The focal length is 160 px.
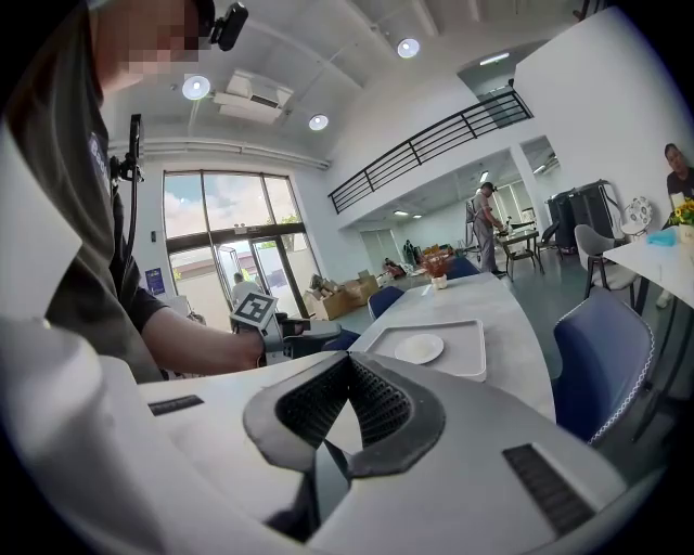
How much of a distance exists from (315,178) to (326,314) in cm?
438.4

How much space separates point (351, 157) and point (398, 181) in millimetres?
1796

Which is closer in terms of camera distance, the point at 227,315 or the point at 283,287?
the point at 227,315

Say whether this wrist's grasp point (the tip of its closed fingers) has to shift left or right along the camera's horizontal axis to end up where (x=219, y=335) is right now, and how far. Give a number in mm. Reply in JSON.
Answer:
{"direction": "left", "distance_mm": 207}

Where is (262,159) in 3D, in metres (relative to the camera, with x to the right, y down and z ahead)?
(-2.368, -3.062, 3.658)

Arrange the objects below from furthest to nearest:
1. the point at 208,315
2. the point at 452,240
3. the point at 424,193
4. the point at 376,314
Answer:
the point at 452,240 → the point at 424,193 → the point at 208,315 → the point at 376,314

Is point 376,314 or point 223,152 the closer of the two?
point 376,314

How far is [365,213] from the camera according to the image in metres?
4.719

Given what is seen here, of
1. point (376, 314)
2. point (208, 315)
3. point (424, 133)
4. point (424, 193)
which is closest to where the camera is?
point (376, 314)

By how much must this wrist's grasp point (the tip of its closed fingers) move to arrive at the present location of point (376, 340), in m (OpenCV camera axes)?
(0.111, 0.214, 0.501)

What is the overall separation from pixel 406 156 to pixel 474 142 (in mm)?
1663

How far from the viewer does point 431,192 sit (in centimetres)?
427.0

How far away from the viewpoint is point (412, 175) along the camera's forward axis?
3606mm

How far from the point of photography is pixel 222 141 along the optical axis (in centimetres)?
254.0

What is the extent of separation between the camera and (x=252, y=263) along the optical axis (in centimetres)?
343.5

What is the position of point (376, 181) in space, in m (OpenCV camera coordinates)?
(0.744, -2.521, 4.202)

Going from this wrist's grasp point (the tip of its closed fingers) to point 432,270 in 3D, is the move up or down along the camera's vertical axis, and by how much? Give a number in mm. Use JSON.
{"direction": "up", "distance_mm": 64}

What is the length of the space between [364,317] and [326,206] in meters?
3.807

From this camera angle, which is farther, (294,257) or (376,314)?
(294,257)

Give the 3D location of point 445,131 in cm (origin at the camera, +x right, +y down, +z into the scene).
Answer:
(222.1, -328.8, 281.3)

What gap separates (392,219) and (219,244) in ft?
20.039

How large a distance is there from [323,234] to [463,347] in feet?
15.692

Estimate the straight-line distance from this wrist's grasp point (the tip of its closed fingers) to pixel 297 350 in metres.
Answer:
0.195

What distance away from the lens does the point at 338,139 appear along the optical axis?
4504 mm

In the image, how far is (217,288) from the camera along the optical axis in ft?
9.104

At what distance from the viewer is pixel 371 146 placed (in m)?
4.022

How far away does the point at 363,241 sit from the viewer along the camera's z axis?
6.273 m
